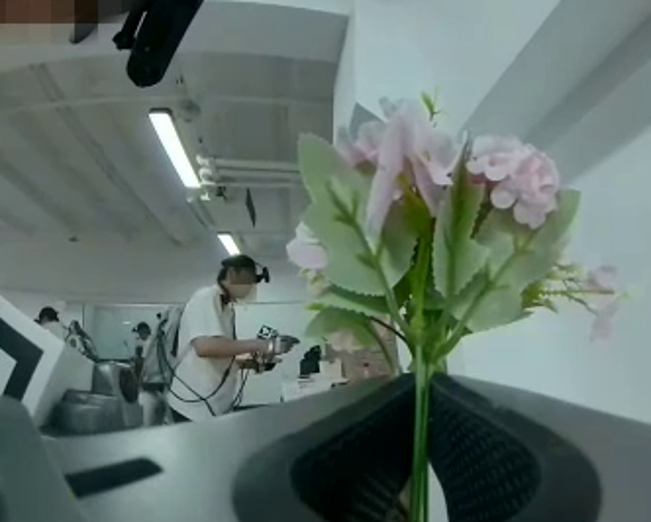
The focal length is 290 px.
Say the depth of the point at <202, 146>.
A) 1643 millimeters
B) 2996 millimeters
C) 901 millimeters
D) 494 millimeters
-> B) 2996 millimeters
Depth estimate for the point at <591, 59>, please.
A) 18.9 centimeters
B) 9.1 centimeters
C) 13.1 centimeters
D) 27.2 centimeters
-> D) 27.2 centimeters
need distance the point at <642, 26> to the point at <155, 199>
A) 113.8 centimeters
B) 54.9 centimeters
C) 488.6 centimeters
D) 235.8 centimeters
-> C) 488.6 centimeters
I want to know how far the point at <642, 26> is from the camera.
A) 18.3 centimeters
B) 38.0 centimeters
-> A) 18.3 centimeters
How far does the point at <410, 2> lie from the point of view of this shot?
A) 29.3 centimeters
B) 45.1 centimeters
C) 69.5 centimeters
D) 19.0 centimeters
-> C) 69.5 centimeters
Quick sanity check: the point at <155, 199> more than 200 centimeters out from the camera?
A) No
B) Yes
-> B) Yes
